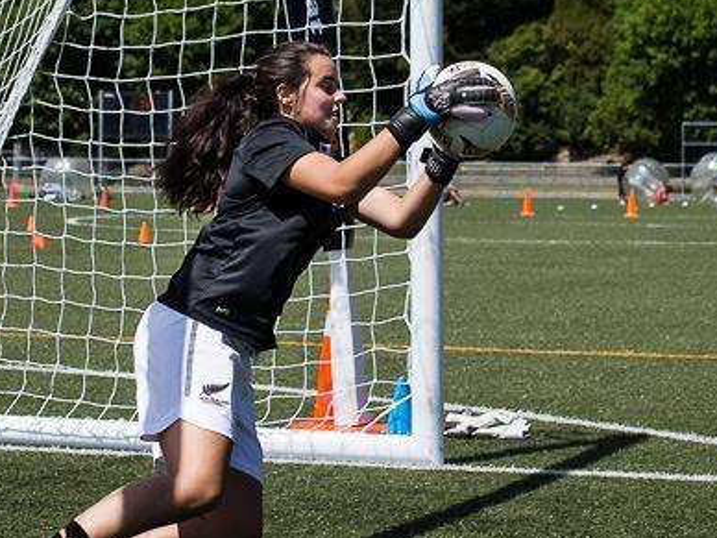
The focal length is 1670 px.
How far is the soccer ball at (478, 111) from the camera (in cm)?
512.9
